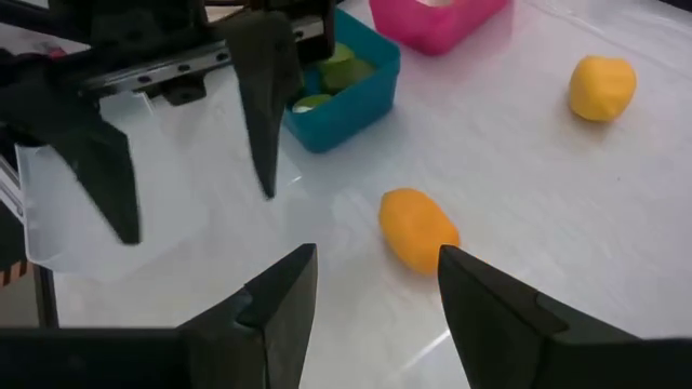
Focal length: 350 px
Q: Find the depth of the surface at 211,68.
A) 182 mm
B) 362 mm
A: A
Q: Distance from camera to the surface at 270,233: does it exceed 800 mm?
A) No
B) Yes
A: A
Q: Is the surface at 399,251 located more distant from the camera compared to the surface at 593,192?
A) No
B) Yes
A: A
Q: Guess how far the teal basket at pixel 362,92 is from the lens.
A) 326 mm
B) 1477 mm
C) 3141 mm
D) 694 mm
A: A
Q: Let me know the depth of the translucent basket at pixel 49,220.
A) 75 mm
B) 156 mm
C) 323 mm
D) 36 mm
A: C
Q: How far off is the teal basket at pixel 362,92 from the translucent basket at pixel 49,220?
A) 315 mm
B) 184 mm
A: A
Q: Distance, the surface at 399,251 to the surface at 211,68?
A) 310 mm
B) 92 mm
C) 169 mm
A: C
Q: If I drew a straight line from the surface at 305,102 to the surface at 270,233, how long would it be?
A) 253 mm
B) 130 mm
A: B
